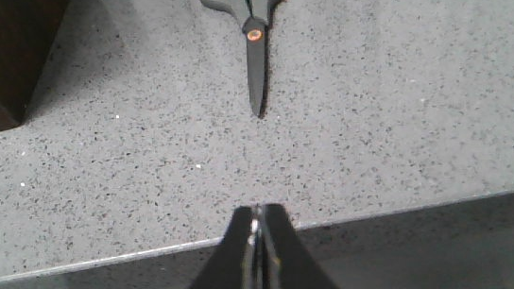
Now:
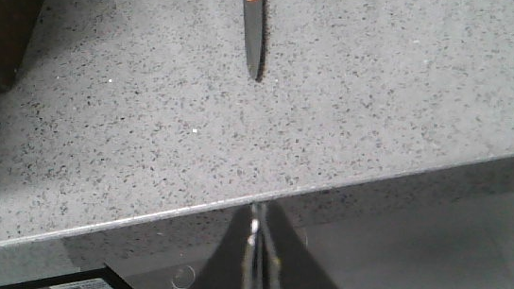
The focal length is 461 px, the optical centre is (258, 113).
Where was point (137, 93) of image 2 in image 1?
[143, 128]
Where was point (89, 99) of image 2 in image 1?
[96, 135]
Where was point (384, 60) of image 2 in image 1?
[382, 99]
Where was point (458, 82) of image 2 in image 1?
[454, 120]
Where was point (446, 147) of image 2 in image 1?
[443, 184]
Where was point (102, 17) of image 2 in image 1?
[110, 55]
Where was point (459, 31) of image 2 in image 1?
[454, 71]
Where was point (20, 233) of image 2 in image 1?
[25, 268]
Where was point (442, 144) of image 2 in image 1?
[440, 181]
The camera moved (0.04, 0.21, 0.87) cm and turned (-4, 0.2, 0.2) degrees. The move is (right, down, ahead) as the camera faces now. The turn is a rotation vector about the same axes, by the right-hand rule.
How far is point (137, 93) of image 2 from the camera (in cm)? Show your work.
In image 1: (143, 128)
Lens distortion: small
Without the rotation = (143, 128) rotated by (4, -0.2, -0.2) degrees = (141, 96)
Disparity in x = 141 - 137 = 4 px, too small to triangulate
Estimated depth ≈ 30.7 cm
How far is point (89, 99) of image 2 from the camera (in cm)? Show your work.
In image 1: (96, 135)
Lens distortion: small
Without the rotation = (96, 135) rotated by (4, -0.2, -0.2) degrees = (94, 103)
Disparity in x = 94 - 89 = 5 px, too small to triangulate
Estimated depth ≈ 31.2 cm
